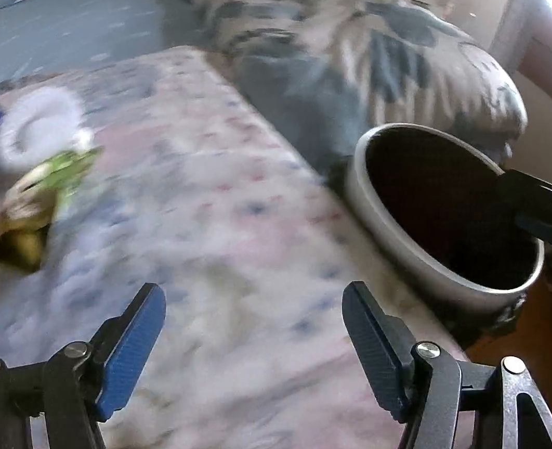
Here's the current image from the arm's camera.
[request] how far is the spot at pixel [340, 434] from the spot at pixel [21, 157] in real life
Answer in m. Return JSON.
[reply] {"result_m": 0.263}
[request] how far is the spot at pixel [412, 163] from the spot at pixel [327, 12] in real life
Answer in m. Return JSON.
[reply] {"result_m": 0.357}
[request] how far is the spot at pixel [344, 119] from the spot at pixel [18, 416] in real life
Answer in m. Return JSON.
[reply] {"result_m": 0.370}
